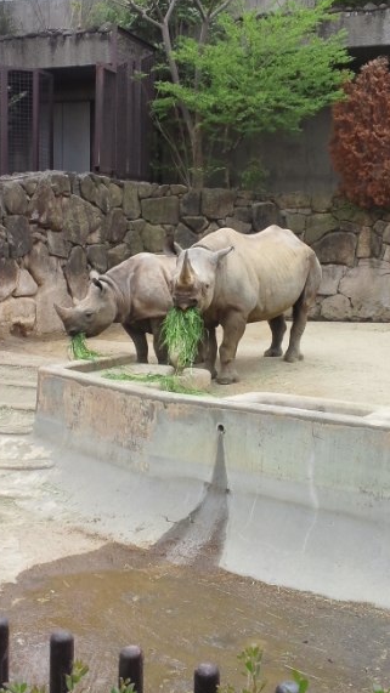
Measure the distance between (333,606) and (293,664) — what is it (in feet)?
2.30

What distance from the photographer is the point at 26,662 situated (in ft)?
12.5

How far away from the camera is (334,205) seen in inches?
568

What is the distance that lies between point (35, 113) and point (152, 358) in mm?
6142

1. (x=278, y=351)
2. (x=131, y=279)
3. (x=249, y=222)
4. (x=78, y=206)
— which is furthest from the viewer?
(x=249, y=222)

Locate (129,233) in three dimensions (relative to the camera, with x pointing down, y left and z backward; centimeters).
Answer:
(-173, 101, -1373)

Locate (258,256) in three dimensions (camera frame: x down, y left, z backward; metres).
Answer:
(-0.83, -0.58, -8.31)

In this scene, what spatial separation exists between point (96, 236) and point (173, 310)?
6.12 meters

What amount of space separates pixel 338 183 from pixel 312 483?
11.3m

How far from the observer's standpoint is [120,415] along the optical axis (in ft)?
19.6

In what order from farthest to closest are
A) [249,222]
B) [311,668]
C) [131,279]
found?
[249,222] → [131,279] → [311,668]

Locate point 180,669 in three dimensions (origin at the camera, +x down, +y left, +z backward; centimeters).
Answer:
(133, 6, -379)

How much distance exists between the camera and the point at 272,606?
14.8 ft

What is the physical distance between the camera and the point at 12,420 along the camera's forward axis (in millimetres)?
7405

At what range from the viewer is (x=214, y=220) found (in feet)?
47.8

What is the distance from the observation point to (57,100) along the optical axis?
1626 centimetres

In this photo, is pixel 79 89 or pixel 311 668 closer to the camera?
pixel 311 668

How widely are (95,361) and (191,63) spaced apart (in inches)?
356

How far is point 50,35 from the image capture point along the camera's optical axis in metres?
14.9

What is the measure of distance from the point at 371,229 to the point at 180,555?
394 inches

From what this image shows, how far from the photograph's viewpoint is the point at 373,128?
1394cm

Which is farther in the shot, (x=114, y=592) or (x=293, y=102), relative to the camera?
(x=293, y=102)
